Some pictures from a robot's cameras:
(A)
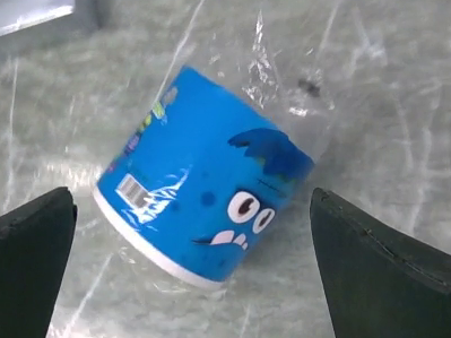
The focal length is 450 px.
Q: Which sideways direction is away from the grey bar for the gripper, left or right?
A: right
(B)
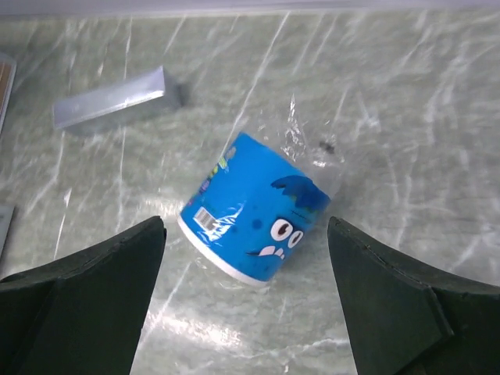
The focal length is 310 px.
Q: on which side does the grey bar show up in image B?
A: left
